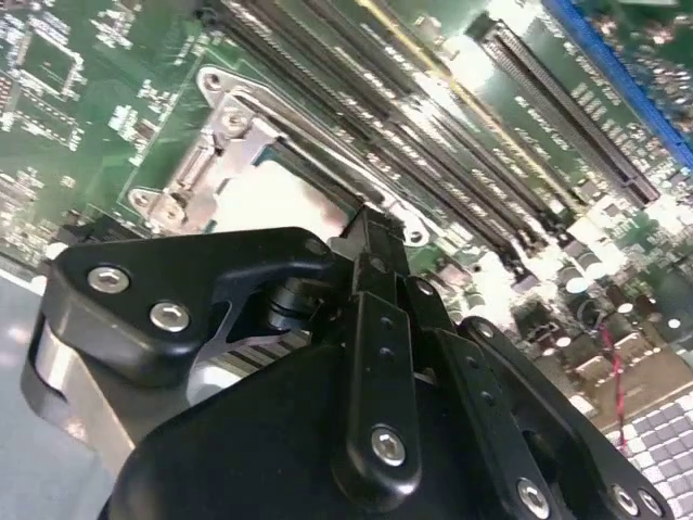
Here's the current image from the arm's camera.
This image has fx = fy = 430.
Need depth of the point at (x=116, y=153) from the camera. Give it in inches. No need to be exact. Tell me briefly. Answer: The point at (x=116, y=153) is at a depth of 6 in.
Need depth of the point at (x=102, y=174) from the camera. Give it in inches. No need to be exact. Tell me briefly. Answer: The point at (x=102, y=174) is at a depth of 6 in.
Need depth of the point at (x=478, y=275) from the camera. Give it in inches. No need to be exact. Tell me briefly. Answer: The point at (x=478, y=275) is at a depth of 7 in.
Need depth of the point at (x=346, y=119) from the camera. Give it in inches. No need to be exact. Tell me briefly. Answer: The point at (x=346, y=119) is at a depth of 6 in.
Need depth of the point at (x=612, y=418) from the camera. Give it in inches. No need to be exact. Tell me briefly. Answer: The point at (x=612, y=418) is at a depth of 8 in.
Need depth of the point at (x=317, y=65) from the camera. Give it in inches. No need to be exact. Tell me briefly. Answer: The point at (x=317, y=65) is at a depth of 5 in.
